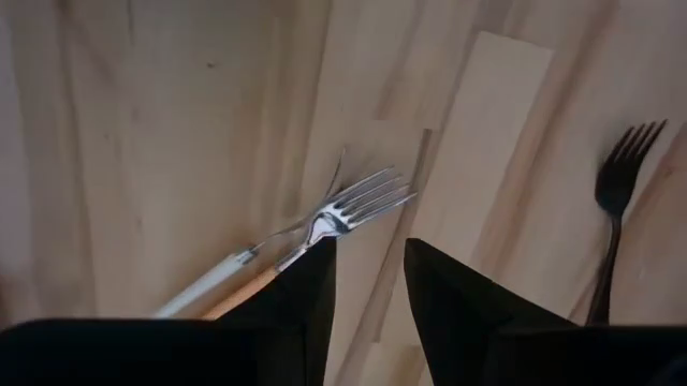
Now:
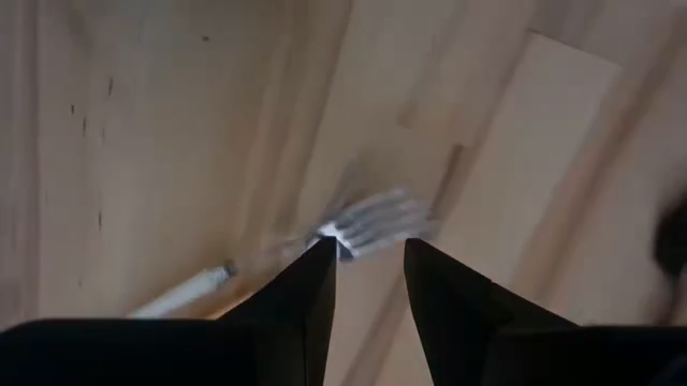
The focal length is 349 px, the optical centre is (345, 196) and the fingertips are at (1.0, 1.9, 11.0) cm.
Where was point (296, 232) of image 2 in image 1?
[302, 215]
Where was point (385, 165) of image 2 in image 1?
[369, 152]
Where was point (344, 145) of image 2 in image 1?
[333, 140]
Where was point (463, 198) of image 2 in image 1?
[435, 172]
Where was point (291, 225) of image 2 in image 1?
[298, 209]
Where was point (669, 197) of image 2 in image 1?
[606, 149]
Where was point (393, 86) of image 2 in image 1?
[368, 86]
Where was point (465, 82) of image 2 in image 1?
[427, 76]
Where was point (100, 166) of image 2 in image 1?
[134, 179]
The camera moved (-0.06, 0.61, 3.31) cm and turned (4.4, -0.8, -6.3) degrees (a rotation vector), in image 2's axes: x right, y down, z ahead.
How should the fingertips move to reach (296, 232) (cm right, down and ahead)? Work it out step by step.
Same point in image 1: (302, 215)
Lens distortion: small
Corrected for the turn = (302, 215) rotated by (-4.4, 0.8, 6.3) degrees = (303, 237)
Disparity in x = 303 - 296 = 7 px, too small to triangulate
Depth by eye ≈ 16.3 cm
Right of the camera = (x - centre x) · depth / focal length = (296 - 345) · 16.3 / 349 = -2.3 cm
Down from the camera = (y - centre y) · depth / focal length = (232 - 196) · 16.3 / 349 = 1.7 cm
From the fingertips = (right, down, depth) - fingertips = (-2.3, 1.7, 16.3) - (1.0, 1.9, 11.0) = (-3.3, -0.2, 5.3) cm
Between the fingers? no
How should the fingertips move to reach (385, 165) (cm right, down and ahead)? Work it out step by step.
Same point in image 1: (369, 152)
Lens distortion: small
Corrected for the turn = (369, 152) rotated by (-4.4, 0.8, 6.3) degrees = (377, 182)
Disparity in y = 182 - 165 = 17 px
Pixels from centre = 182 - 196 = -14 px
Depth = (focal length · move down - pixels from centre · move ahead) / disparity = (349 · 0.61 - (-14) · 3.31) / 17 = (212.89 - (-46.34)) / 17 = 259.23 / 17 = 15.2 cm
Right of the camera = (x - centre x) · depth / focal length = (385 - 345) · 15.2 / 349 = 1.7 cm
Down from the camera = (y - centre y) · depth / focal length = (165 - 196) · 15.2 / 349 = -1.4 cm
From the fingertips = (right, down, depth) - fingertips = (1.7, -1.4, 15.2) - (1.0, 1.9, 11.0) = (0.7, -3.3, 4.2) cm
Between the fingers? no
